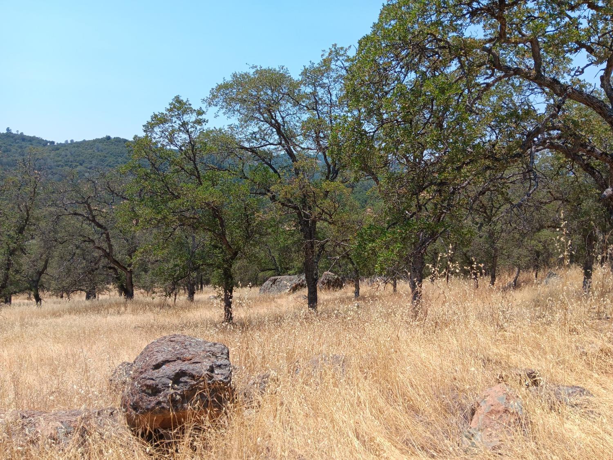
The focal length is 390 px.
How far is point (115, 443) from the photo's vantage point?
11.8ft

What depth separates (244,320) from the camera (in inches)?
486

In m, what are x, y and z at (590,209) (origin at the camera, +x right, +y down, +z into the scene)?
(8.46, -0.61, 11.53)

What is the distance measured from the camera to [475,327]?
17.9 feet

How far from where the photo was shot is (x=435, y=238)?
8.12 metres

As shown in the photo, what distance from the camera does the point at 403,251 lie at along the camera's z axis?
770 centimetres

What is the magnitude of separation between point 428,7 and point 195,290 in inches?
1340

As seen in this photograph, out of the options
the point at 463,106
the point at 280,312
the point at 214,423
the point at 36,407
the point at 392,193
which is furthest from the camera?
the point at 280,312

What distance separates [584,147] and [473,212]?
8.24ft

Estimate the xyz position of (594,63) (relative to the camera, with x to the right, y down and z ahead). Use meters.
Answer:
(6.49, -3.76, 8.72)

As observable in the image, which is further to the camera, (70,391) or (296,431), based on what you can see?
(70,391)

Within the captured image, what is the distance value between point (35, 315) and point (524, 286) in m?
23.5

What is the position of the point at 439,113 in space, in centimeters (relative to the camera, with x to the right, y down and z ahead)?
(254, -222, 739)

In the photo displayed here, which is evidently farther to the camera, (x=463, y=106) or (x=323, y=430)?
(x=463, y=106)

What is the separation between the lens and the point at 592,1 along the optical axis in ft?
24.8

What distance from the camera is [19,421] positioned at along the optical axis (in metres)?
3.65

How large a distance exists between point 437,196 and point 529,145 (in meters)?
2.01

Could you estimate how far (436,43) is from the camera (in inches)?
315

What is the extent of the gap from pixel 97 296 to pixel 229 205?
27445mm

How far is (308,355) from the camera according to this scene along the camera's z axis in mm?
5586

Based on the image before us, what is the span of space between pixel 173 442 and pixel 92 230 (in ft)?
77.4

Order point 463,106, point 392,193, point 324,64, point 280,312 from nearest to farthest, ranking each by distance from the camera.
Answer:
point 463,106, point 392,193, point 324,64, point 280,312

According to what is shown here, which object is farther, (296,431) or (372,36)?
(372,36)
